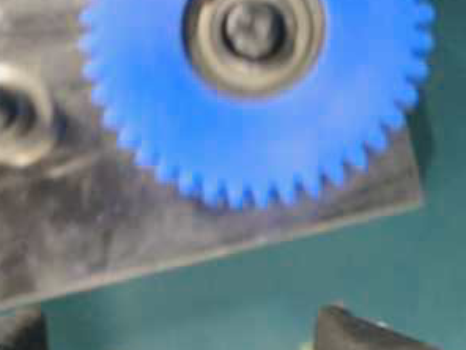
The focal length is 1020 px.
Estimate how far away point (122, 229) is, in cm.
30.2
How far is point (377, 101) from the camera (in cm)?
24.3
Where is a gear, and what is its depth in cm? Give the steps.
Position in the image: (257, 46)
Edges: (88, 60), (425, 60)
Size in pixels = 425 − 88 = 337 px
True size ≈ 8.1 cm
Depth = focal length × true size ÷ size in pixels = 1020 × 8.1 ÷ 337 = 24.5 cm
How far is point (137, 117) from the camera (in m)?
0.250
